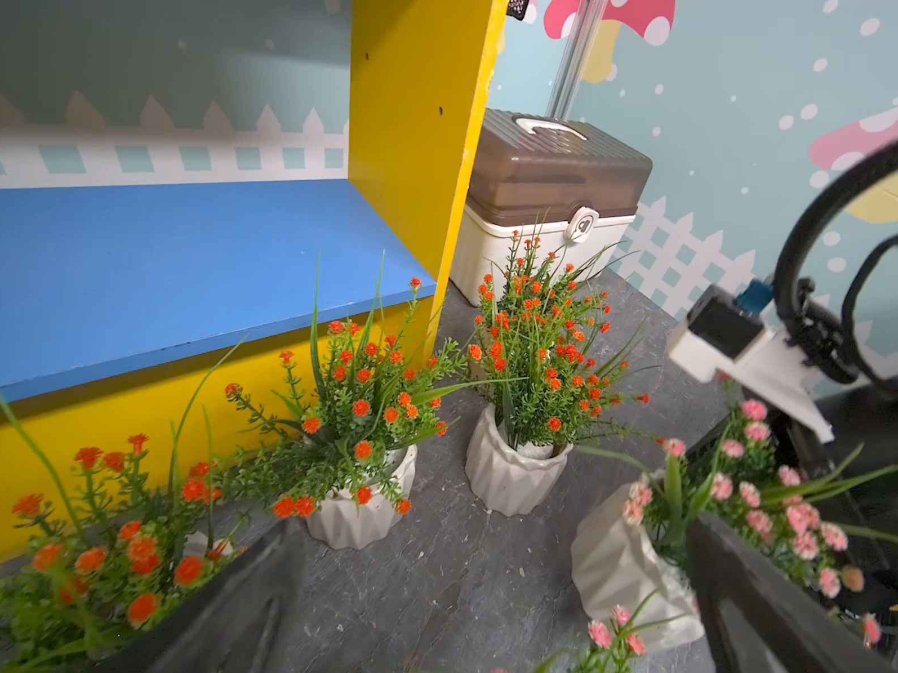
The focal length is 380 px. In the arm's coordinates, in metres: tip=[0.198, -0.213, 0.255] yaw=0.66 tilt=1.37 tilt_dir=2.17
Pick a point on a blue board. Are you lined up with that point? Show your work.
Blue board: pixel (99, 282)
Where the gripper would land if lowered vertically: (429, 656)
Error right in the picture ≈ -0.240 m
Error up in the picture ≈ 0.167 m
Picture right, in the arm's axes = (cos(yaw), sin(yaw)) = (cos(0.66), sin(0.66)) = (0.790, 0.613)
Picture up, in the arm's axes = (-sin(yaw), cos(yaw)) = (-0.613, 0.790)
Move = error right × picture right + error up × picture up = -0.240 × (0.790, 0.613) + 0.167 × (-0.613, 0.790) = (-0.292, -0.015) m
New position = tip + move = (0.198, -0.213) + (-0.292, -0.015) = (-0.094, -0.228) m
Distance to move = √((-0.292)² + (-0.015)²) = 0.292 m
Lined up (within 0.02 m)? 0.292 ≥ 0.02, so no
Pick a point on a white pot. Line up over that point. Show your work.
White pot: pixel (347, 524)
Where the gripper would land if lowered vertically: (429, 656)
Error right in the picture ≈ -0.057 m
Error up in the picture ≈ 0.087 m
Picture right, in the arm's axes = (cos(yaw), sin(yaw)) = (cos(0.66), sin(0.66)) = (0.790, 0.613)
Picture up, in the arm's axes = (-sin(yaw), cos(yaw)) = (-0.613, 0.790)
Move = error right × picture right + error up × picture up = -0.057 × (0.790, 0.613) + 0.087 × (-0.613, 0.790) = (-0.098, 0.034) m
New position = tip + move = (0.198, -0.213) + (-0.098, 0.034) = (0.100, -0.179) m
Distance to move = √((-0.098)² + 0.034²) = 0.104 m
Lined up before the move (within 0.02 m)? 0.104 ≥ 0.02, so no
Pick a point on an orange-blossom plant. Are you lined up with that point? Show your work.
Orange-blossom plant: pixel (542, 320)
Where the gripper would land if lowered vertically: (429, 656)
Error right in the picture ≈ 0.065 m
Error up in the picture ≈ 0.206 m
Picture right, in the arm's axes = (cos(yaw), sin(yaw)) = (cos(0.66), sin(0.66)) = (0.790, 0.613)
Picture up, in the arm's axes = (-sin(yaw), cos(yaw)) = (-0.613, 0.790)
Move = error right × picture right + error up × picture up = 0.065 × (0.790, 0.613) + 0.206 × (-0.613, 0.790) = (-0.075, 0.203) m
New position = tip + move = (0.198, -0.213) + (-0.075, 0.203) = (0.123, -0.010) m
Distance to move = √((-0.075)² + 0.203²) = 0.216 m
Lined up (within 0.02 m)? 0.216 ≥ 0.02, so no
